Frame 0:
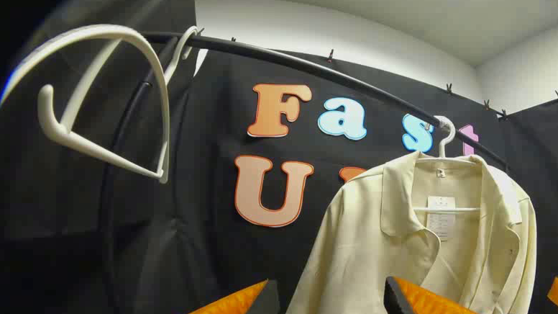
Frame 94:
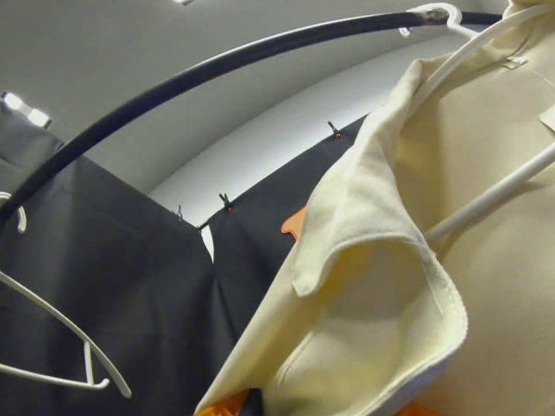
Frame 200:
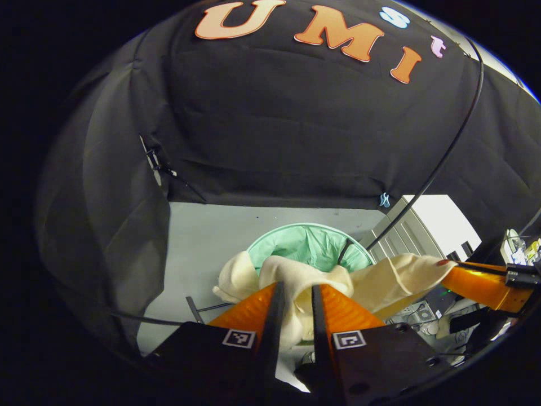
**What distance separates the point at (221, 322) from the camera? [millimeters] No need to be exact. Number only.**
82

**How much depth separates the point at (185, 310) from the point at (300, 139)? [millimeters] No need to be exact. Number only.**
210

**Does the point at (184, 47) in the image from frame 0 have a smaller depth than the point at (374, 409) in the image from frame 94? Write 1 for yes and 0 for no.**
0

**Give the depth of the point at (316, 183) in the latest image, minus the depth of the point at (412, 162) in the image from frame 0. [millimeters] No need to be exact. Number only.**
712

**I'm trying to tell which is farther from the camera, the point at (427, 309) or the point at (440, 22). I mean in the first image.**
point at (440, 22)

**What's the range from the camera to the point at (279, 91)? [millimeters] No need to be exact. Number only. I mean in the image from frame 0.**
1056

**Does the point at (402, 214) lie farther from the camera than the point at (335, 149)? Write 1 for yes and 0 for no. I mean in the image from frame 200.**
0

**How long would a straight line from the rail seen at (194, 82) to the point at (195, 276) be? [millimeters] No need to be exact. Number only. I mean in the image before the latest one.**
918

